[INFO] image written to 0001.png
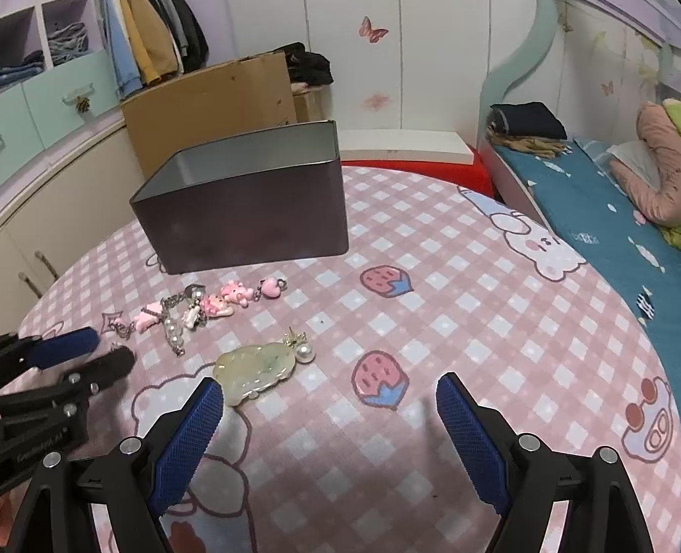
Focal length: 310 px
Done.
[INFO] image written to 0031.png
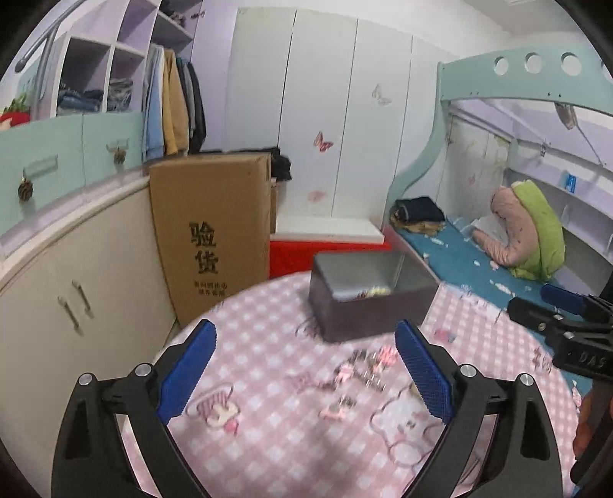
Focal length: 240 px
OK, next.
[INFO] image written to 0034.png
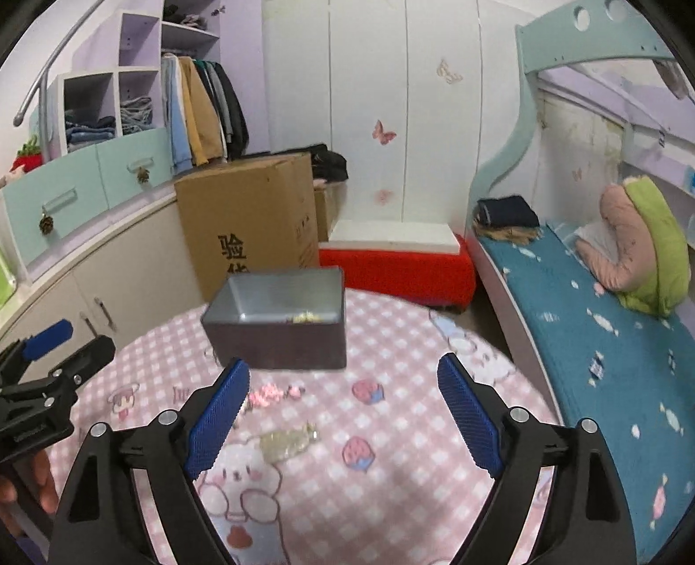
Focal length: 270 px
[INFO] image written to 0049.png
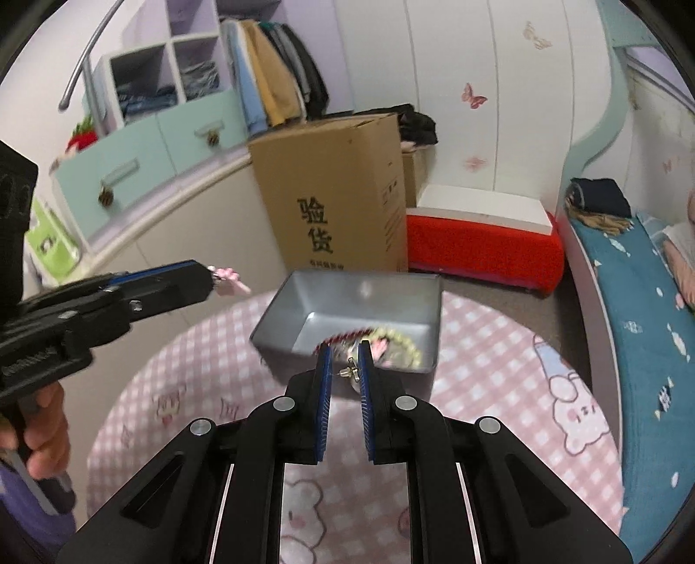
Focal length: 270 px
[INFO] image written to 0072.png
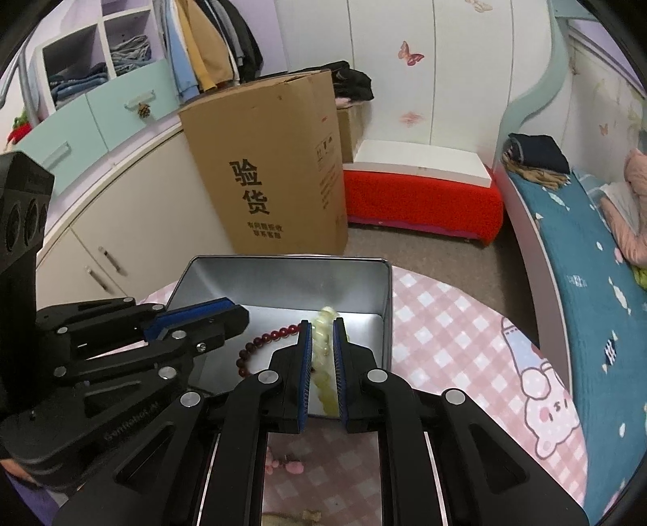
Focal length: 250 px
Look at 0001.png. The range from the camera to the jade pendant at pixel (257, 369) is 14.4 cm.
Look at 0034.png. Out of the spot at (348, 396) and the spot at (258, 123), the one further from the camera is the spot at (258, 123).
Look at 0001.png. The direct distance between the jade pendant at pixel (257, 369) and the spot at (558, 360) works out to 16.3 cm.
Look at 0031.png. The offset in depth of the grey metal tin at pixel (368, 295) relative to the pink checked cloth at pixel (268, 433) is 7.8 cm.
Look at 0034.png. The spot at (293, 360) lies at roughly 26.5 cm from the camera.
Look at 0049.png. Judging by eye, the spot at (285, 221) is 98.2 cm from the camera.
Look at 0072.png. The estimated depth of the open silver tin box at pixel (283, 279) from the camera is 17.8 cm.
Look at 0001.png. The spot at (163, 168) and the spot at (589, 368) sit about 33.1 cm from each other.
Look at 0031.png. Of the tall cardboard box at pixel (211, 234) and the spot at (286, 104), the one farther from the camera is the spot at (286, 104).
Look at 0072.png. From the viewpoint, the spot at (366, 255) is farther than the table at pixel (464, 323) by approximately 103.1 cm.
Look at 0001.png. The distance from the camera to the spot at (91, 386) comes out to 11.4 cm.
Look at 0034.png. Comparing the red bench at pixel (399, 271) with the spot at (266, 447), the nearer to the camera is the spot at (266, 447).
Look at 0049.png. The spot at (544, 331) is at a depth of 95.9 cm.
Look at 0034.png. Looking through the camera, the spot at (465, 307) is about 140.1 cm away.
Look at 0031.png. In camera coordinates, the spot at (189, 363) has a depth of 7.6 cm.
